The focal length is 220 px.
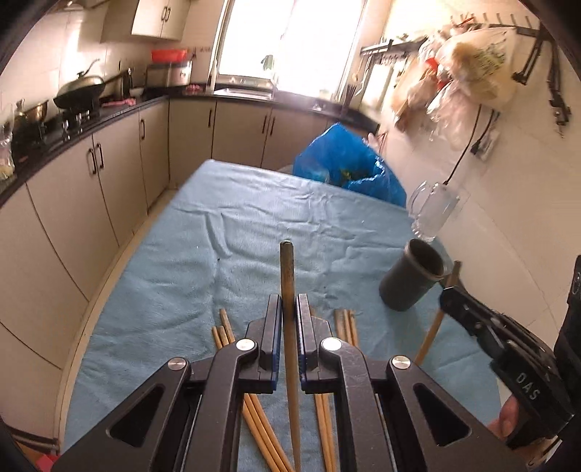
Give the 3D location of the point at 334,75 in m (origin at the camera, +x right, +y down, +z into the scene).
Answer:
(0.401, -1.472, 1.528)

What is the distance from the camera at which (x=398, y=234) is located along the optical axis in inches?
20.18

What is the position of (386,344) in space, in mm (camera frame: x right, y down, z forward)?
(147, 152, 285)

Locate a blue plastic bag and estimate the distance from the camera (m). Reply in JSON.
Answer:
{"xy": [348, 163], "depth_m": 0.829}

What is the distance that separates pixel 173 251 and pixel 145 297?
92 millimetres

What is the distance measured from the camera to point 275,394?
20.8cm

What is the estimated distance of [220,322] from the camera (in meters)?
0.257

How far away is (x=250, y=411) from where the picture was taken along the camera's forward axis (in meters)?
0.184

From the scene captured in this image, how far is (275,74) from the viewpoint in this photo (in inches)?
53.05

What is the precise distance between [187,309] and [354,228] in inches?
14.78

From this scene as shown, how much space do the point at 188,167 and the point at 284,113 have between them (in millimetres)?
822

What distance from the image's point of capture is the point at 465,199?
0.567m

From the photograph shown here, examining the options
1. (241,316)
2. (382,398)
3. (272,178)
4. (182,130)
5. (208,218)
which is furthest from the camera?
(182,130)

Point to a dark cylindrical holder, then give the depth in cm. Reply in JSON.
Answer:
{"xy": [412, 277], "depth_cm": 29.1}

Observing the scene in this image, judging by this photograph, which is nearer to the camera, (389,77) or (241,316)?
(241,316)

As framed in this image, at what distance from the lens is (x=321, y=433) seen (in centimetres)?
17.6

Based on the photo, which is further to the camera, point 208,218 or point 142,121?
point 142,121

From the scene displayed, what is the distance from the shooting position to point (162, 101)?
1063 mm

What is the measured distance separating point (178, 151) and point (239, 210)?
53.56 inches

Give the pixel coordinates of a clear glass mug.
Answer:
(432, 211)
